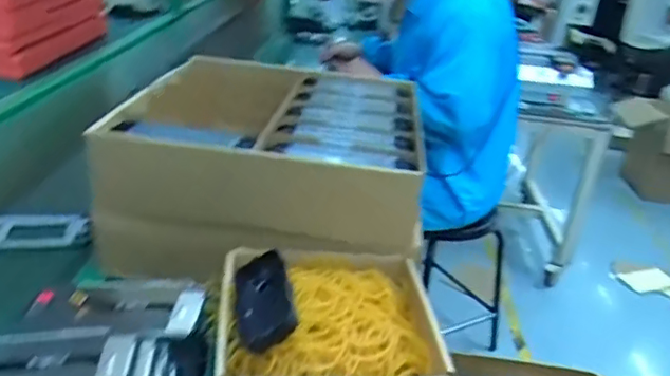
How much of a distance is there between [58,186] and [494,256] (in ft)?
4.83

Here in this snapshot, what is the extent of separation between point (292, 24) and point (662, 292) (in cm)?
174.2

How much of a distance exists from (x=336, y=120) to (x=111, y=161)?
26.7 centimetres

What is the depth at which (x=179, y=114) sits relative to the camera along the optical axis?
0.77 meters

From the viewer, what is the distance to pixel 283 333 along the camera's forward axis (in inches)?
19.80

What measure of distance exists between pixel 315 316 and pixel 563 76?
1.85m

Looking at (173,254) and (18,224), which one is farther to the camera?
(18,224)

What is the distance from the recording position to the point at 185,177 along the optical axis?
640 millimetres

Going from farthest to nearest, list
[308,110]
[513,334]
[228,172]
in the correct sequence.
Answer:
[513,334] → [308,110] → [228,172]

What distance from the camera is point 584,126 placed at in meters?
2.16

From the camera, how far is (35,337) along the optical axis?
500 mm

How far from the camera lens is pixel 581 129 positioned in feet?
7.14

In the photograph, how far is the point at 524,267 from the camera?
2.40 m

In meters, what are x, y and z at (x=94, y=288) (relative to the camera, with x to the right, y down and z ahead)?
(-0.230, 0.097, 0.582)

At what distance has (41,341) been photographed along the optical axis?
0.49 metres

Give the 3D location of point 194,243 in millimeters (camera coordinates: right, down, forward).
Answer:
(-159, 63, 692)

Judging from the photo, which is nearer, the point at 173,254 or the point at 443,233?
the point at 173,254

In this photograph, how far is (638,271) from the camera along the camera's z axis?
2.40 metres

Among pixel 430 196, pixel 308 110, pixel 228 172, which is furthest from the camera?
pixel 430 196

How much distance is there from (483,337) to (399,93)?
1218 millimetres

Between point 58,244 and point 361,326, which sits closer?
point 361,326

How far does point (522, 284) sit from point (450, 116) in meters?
1.13

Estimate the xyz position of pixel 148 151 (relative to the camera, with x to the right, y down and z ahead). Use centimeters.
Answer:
(-19.2, -3.8, 62.6)
